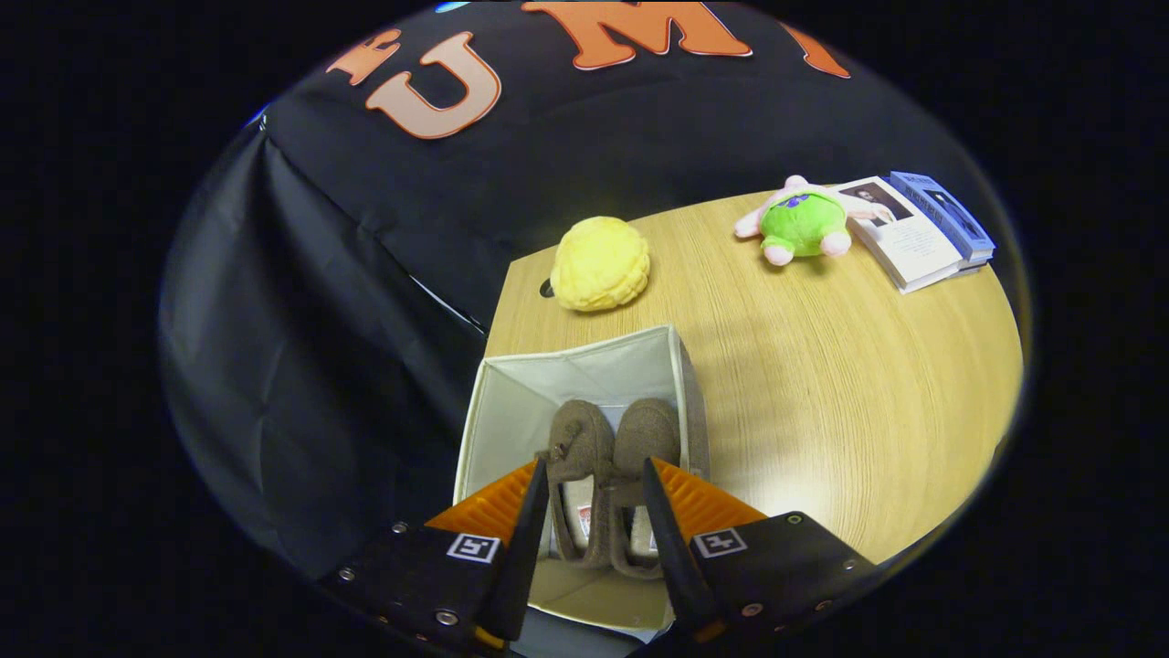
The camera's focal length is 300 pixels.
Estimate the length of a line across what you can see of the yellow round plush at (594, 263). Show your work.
True size ≈ 13.6 cm
Edges: (553, 263), (648, 263)
Apparent size = 648 − 553 = 95 px
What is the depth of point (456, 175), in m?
0.541
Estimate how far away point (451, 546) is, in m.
0.058
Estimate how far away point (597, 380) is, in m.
0.275
